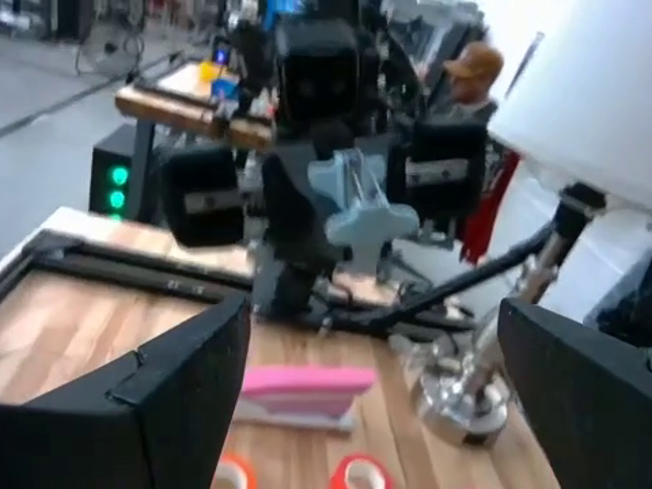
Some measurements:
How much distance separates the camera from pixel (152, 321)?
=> Estimated at 596 mm.
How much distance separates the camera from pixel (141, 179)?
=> Estimated at 1803 mm.
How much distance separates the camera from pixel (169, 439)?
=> Estimated at 66 mm.
